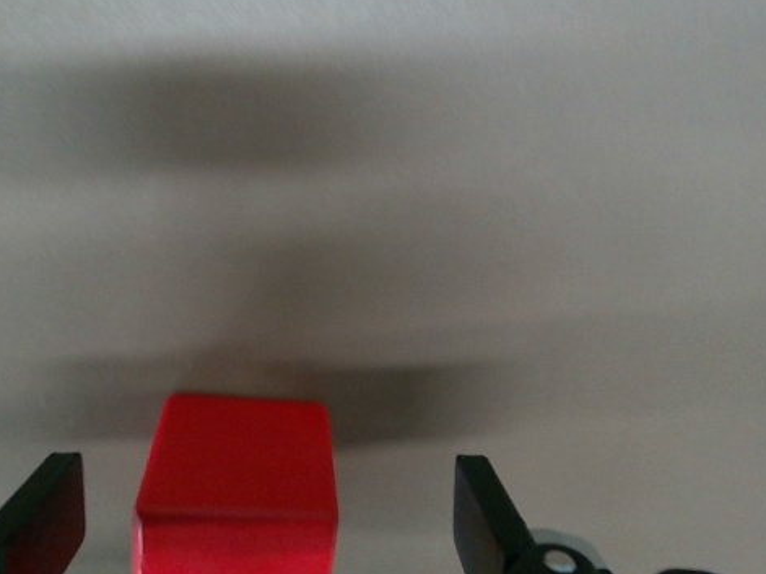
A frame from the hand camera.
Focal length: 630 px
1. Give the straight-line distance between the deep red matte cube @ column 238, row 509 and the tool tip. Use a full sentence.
Measured from the fingertips, the deep red matte cube @ column 238, row 509 is 1.5cm away.
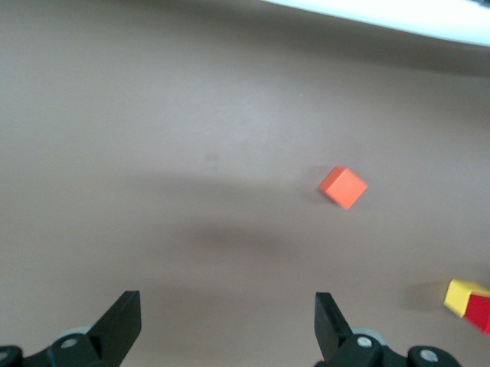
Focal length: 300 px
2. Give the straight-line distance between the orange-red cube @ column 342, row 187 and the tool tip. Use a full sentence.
Measured from the fingertips, the orange-red cube @ column 342, row 187 is 37.2cm away.
